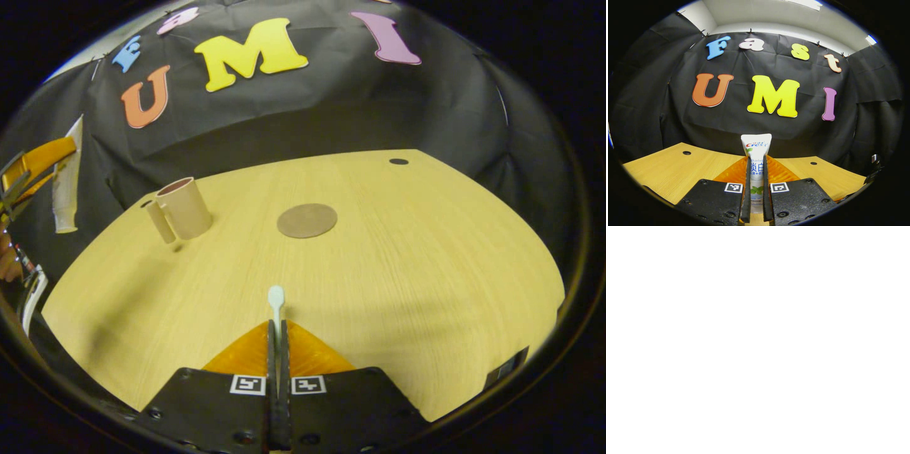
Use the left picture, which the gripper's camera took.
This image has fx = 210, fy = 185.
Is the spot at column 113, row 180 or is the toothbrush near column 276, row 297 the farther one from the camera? spot at column 113, row 180
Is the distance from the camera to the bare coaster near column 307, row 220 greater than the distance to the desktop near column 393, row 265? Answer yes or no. Yes.
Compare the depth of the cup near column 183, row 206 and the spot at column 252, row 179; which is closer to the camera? cup near column 183, row 206
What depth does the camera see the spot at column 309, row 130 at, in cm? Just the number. 58.9
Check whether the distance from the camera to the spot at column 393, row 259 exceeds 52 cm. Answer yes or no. No.
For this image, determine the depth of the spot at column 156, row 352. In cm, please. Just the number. 14.1
